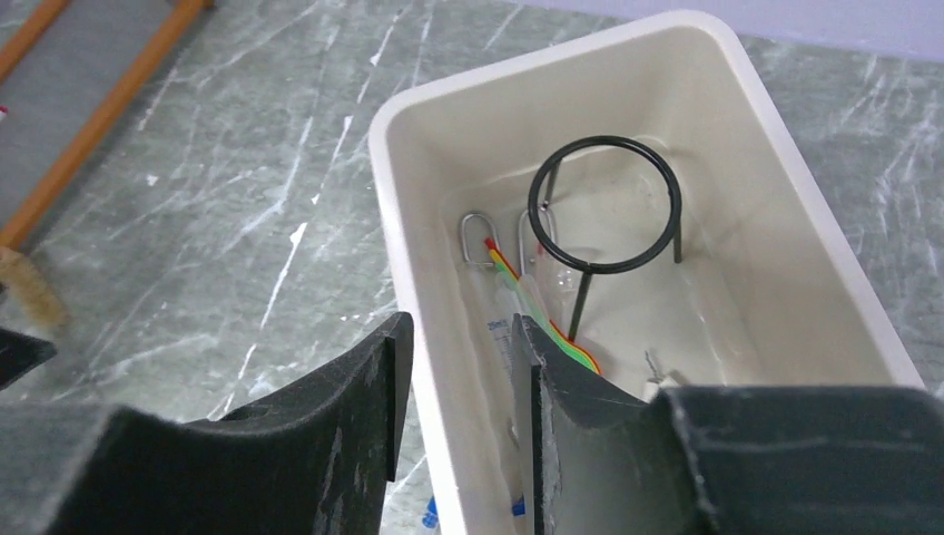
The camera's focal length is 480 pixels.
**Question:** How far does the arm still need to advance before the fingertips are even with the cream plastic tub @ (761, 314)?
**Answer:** 87 mm

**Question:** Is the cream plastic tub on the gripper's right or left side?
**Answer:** right

